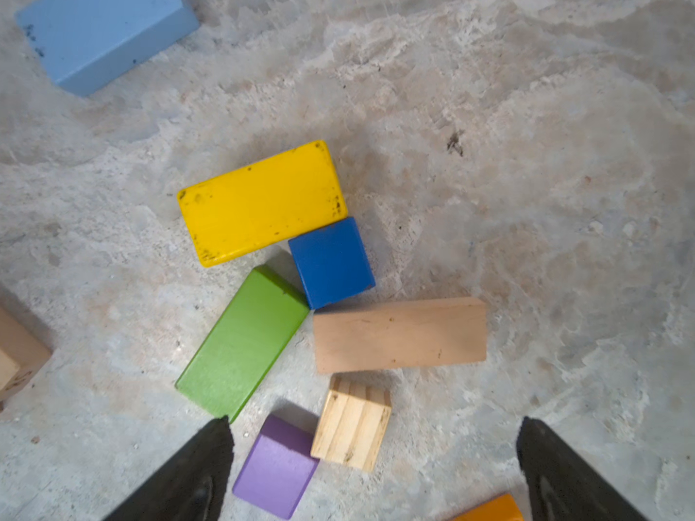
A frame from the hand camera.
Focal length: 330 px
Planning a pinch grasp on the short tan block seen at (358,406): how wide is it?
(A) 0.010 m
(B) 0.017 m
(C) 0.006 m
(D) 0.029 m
(D)
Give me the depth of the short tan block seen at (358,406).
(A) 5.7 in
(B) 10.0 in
(A)
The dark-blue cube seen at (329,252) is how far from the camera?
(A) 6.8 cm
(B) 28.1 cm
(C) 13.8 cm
(C)
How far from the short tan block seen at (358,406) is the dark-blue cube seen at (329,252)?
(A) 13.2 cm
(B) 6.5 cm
(B)
